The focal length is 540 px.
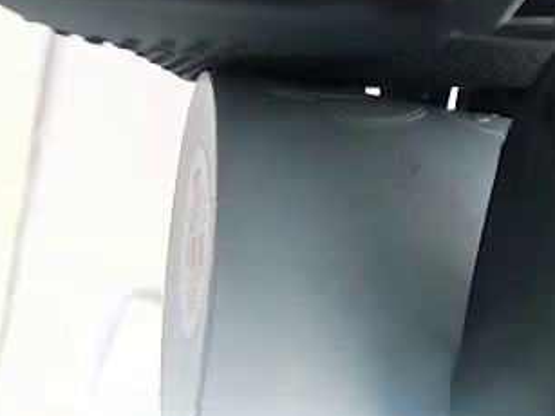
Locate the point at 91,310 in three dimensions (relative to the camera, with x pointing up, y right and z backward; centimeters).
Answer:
(-15.0, -26.6, -82.4)

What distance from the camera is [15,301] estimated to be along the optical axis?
80.8cm

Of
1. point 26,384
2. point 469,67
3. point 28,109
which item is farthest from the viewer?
point 26,384

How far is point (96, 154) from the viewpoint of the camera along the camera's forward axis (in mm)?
704

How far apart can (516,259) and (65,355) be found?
2.961ft

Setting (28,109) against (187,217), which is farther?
(28,109)

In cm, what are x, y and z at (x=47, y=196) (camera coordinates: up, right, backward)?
(1.3, -28.3, -72.9)

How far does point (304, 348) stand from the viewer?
2.83 inches

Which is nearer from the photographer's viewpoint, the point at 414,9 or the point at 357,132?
the point at 414,9

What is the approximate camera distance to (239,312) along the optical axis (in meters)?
0.072

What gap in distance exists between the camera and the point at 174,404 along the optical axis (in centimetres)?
8.8

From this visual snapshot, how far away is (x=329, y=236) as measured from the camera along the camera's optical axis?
0.244 feet

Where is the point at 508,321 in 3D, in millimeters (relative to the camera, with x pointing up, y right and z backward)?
(-13, 26, -58)

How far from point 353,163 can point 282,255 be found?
0.70 inches

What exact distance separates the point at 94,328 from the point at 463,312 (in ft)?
2.752

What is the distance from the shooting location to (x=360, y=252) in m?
0.074

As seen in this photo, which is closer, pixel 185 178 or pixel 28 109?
pixel 185 178

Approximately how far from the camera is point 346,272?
73mm

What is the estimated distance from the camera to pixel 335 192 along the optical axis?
77mm

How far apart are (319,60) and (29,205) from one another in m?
0.730

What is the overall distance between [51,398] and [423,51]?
3.196 feet

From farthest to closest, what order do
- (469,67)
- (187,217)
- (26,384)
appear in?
1. (26,384)
2. (187,217)
3. (469,67)
